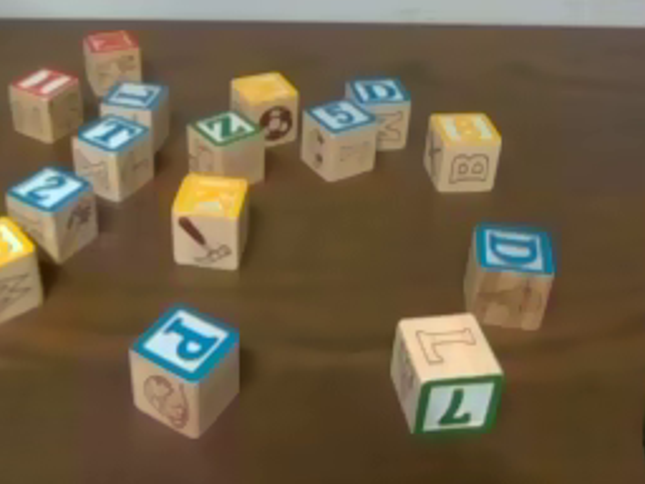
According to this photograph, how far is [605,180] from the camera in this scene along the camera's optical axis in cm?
45.3

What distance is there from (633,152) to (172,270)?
27.2cm

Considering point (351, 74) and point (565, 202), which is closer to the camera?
point (565, 202)

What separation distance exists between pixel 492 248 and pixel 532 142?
0.508 ft

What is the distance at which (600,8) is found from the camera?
615 millimetres

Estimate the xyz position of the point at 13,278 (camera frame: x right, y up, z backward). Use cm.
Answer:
(-12.6, -1.5, -32.6)

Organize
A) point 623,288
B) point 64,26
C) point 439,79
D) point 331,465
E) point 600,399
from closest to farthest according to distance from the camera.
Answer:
point 331,465 < point 600,399 < point 623,288 < point 439,79 < point 64,26

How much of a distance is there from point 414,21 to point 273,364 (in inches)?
14.35

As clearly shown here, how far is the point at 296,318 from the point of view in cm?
35.1

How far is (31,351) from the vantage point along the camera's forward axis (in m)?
0.32

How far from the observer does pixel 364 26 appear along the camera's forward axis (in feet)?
1.97

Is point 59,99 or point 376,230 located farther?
point 59,99

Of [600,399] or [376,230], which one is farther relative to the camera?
[376,230]

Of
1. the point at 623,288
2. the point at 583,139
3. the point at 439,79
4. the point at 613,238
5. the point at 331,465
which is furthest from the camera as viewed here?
the point at 439,79

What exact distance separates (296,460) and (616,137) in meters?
0.30

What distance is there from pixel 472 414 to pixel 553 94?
28.6 centimetres

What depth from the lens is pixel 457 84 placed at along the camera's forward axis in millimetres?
535

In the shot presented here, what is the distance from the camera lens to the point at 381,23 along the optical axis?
605mm

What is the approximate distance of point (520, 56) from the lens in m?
0.57

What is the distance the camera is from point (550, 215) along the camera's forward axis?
0.42m

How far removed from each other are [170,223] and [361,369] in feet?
0.41

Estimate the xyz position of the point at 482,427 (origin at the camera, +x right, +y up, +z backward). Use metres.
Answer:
(0.056, -0.066, -0.311)

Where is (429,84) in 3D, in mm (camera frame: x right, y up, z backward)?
(68, 103, -533)
